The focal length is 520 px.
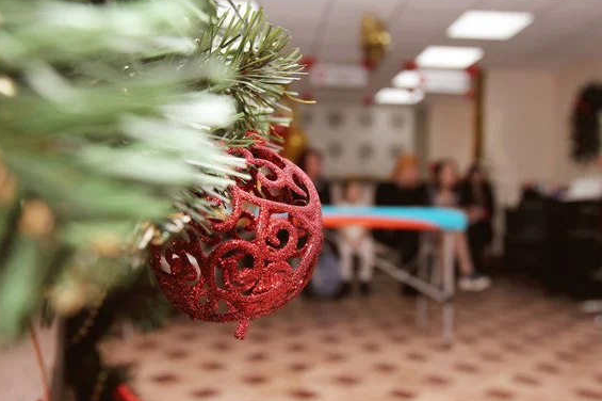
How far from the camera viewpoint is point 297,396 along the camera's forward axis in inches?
97.0

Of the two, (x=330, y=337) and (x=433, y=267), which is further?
(x=433, y=267)

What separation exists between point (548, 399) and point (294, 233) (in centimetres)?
256

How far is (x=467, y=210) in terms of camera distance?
19.6 ft

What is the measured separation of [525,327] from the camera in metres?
3.93

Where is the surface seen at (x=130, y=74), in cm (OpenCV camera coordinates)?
(-10, -8, 32)

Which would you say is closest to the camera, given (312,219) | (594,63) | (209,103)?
(209,103)

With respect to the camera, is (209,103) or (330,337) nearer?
(209,103)

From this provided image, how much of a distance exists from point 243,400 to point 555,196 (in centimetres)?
490

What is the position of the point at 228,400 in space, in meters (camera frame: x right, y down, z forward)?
(-0.33, 0.92, 2.38)

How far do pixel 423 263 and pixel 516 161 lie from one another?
12.4ft

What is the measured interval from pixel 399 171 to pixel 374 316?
5.76 ft

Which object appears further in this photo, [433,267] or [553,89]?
[553,89]

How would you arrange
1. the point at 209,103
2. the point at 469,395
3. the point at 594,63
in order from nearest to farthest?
1. the point at 209,103
2. the point at 469,395
3. the point at 594,63

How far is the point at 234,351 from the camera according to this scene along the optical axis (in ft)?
10.4

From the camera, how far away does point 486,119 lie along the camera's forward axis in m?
8.04

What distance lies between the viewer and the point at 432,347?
134 inches

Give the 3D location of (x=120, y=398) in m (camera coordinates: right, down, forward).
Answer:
(-0.29, 0.32, 0.84)

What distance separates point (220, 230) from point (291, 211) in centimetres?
6

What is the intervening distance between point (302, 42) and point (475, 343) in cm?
433

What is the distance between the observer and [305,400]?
94.7 inches

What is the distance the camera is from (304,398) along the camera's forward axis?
7.98 feet

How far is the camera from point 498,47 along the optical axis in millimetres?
6734
